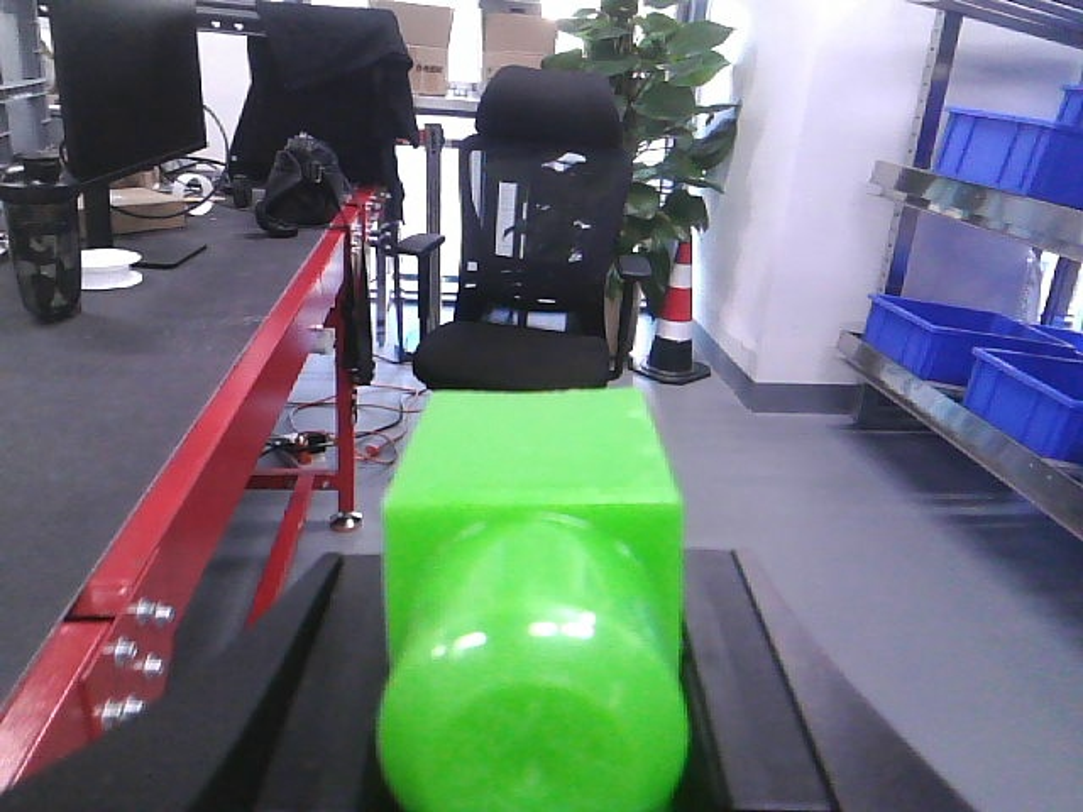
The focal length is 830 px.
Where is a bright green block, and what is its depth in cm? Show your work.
Position in the image: (528, 491)
Edge pixels: (384, 599), (682, 599)
Size in pixels = 682 - 384 = 298 px
True size ≈ 3.2 cm
Depth = focal length · true size / size in pixels = 830 · 3.2 / 298 = 8.9 cm
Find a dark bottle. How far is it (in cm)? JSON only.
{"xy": [43, 237], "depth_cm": 104.4}
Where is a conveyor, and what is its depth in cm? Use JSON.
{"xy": [154, 374], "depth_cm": 94.6}
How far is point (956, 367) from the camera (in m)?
2.230
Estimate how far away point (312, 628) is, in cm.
9.9
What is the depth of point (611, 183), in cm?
221.1
